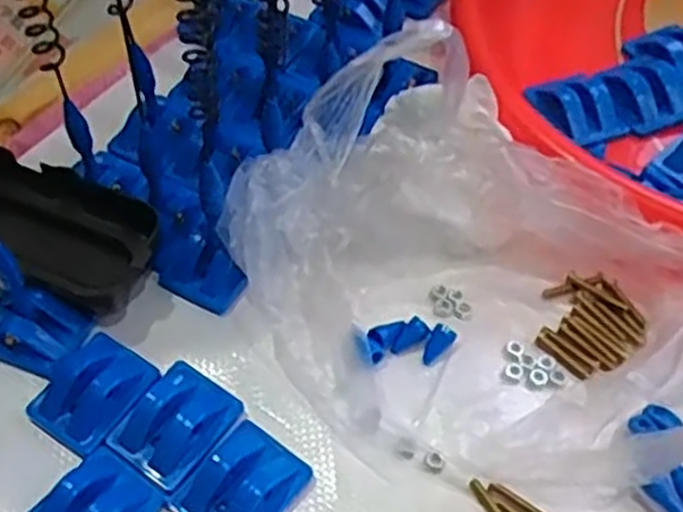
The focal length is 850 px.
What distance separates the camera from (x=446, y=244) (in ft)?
1.231

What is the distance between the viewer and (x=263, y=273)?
0.325 metres

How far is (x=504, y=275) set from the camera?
1.213 ft

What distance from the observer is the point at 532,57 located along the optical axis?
444 mm

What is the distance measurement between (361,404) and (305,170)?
0.095 m

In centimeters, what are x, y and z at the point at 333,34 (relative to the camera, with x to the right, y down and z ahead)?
(-0.5, -11.9, 45.9)

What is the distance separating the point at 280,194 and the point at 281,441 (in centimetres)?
9.5

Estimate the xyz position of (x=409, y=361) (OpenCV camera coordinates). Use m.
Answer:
(0.027, 0.042, 0.344)

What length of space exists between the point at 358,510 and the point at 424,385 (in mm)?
57

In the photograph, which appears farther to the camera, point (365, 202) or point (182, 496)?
point (365, 202)

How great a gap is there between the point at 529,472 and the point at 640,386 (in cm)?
5.1

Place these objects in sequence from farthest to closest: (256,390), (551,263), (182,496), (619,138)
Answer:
(619,138) > (551,263) > (256,390) > (182,496)

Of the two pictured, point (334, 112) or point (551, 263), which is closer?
point (334, 112)

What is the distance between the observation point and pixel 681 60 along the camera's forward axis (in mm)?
435

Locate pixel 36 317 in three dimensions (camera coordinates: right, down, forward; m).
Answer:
(-0.124, 0.025, 0.337)

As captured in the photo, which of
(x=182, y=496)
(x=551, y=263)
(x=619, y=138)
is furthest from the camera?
(x=619, y=138)

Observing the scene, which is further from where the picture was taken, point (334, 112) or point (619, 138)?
point (619, 138)

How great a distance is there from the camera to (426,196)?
0.352 meters

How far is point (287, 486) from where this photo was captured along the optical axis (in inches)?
11.94

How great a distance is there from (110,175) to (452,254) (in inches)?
6.25

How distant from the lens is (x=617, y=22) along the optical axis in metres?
0.472

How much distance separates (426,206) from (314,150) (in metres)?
0.052

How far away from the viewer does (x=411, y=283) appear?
0.366 meters
